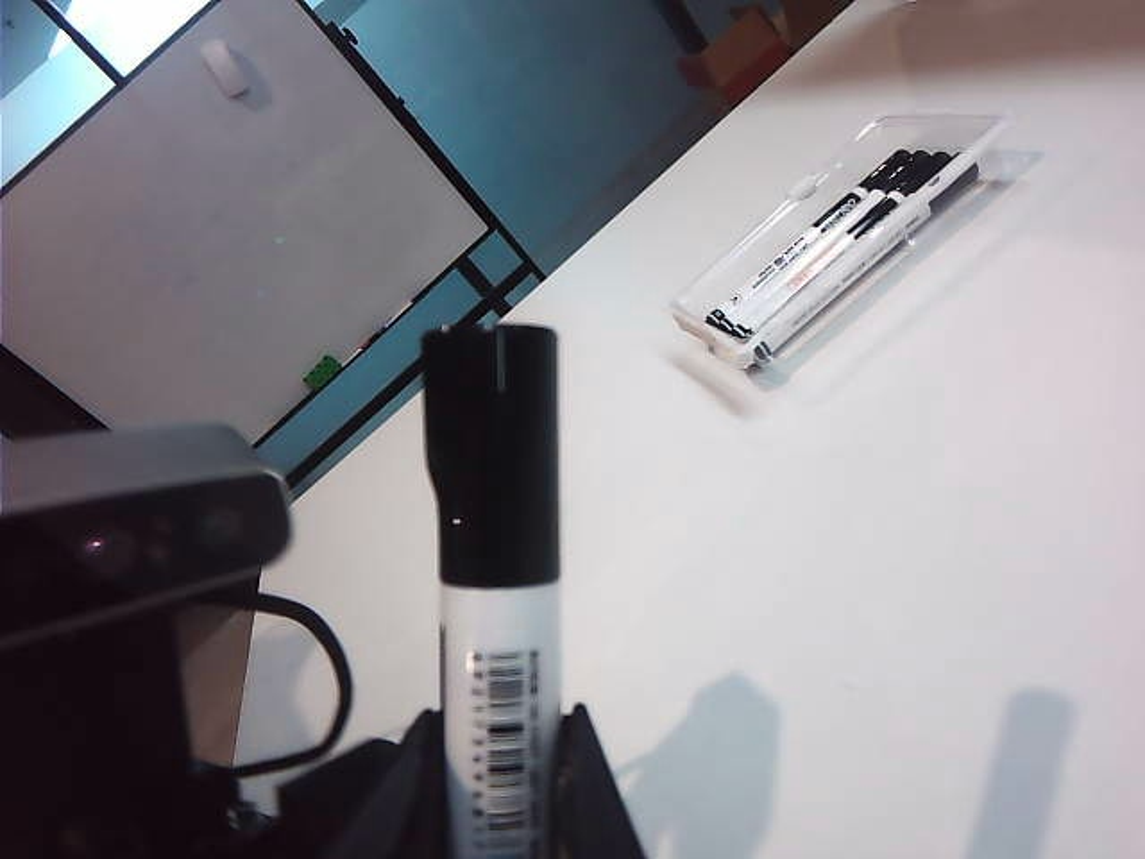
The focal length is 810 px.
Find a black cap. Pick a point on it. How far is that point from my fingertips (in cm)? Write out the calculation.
Where the fingertips would meet: pixel (506, 743), depth ~ 9.6 cm
Black cap: pixel (491, 380), depth ~ 9.6 cm
Ahead = object depth - fingertip depth = 9.6 - 9.6 = 0.0 cm
Right of the fingertips ~ -0.2 cm
Down from the fingertips ~ -4.3 cm
Distance = sqrt(ahead**2 + right**2 + down**2) = sqrt(0.0**2 + (-0.2)**2 + (-4.3)**2) = 4.3 cm
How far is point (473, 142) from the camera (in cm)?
271.1
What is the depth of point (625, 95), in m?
2.813
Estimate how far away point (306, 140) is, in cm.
210.8
